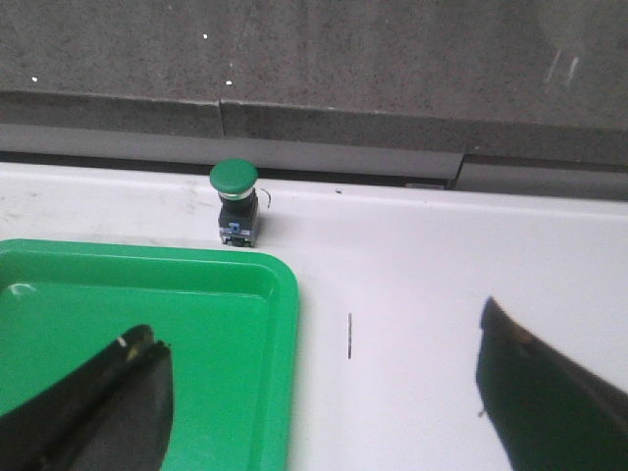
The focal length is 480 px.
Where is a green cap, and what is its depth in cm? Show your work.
Location: (234, 176)
Endpoints: (210, 176), (257, 176)
Span in pixels = 257 - 210 = 47 px
Physical span ≈ 3.7 cm
Distance from the camera = focal length × physical span / span in pixels = 480 × 3.7 / 47 = 37.8 cm
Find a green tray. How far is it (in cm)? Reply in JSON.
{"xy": [223, 306], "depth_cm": 39.0}
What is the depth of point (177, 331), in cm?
37.4
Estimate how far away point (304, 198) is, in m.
0.474
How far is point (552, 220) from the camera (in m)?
0.464
